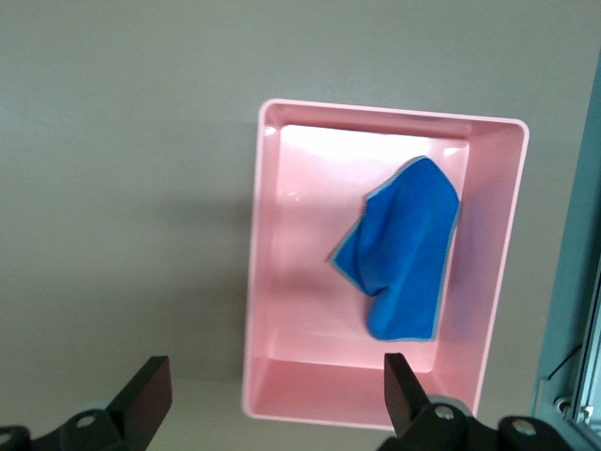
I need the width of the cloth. 12.9 centimetres
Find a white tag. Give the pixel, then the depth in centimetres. No white tag in view
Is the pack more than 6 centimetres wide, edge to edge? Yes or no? No pack in this image
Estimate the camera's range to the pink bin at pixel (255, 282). 37.1 centimetres
